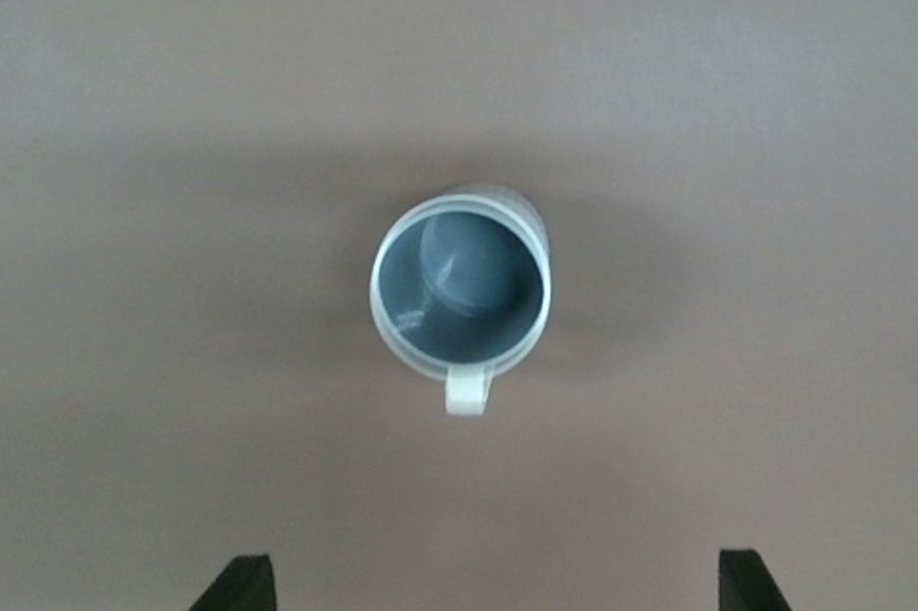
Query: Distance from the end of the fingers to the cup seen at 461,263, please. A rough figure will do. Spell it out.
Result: two hundred seventy-four millimetres
